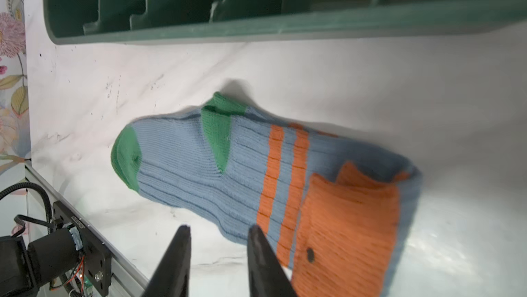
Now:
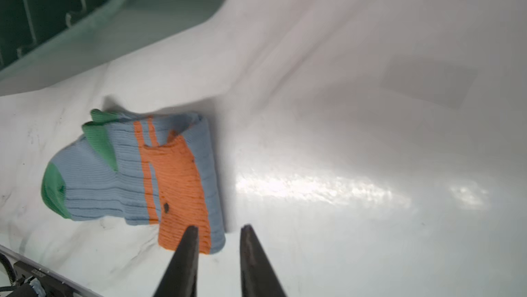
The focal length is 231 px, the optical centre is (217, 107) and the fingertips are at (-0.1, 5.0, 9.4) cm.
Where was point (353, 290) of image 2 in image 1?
out of view
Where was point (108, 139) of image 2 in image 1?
[228, 133]
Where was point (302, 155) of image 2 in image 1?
out of view
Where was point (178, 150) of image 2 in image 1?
[385, 206]
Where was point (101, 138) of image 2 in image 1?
[221, 129]
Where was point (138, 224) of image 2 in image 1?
[237, 242]
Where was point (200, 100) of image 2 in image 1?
[384, 134]
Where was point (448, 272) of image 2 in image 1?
out of view
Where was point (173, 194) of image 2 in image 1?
[332, 245]
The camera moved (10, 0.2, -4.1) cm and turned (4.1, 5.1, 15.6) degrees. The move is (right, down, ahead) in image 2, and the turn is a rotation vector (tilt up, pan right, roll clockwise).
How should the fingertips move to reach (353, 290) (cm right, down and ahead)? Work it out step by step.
In image 1: out of view, so can't triangulate
Depth by eye ~ 14.1 cm
Right of the camera ~ 8.4 cm
Down from the camera ~ 10.5 cm
Offset = (right, down, depth) - fingertips = (8.4, 10.5, 14.1) - (-0.1, 5.0, 9.4) = (8.5, 5.5, 4.7) cm
Between the fingers? no
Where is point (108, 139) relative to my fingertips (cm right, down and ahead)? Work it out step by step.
In image 1: (228, 133)
Lens distortion: small
Corrected for the turn = (228, 133) rotated by (-4.1, -5.1, -15.6) degrees = (217, 148)
Disparity in x = 217 - 108 = 109 px
Pixels from centre = 217 - 217 = 0 px
Depth = (focal length * move right - pixels from centre * move ahead) / disparity = (231 * 10 - 0 * (-4.1)) / 109 = (2310 - 0) / 109 = 2310 / 109 = 21.2 cm
Right of the camera ~ -10.0 cm
Down from the camera ~ 2.7 cm
Offset = (right, down, depth) - fingertips = (-10.0, 2.7, 21.2) - (-0.1, 5.0, 9.4) = (-9.9, -2.3, 11.8) cm
Between the fingers? no
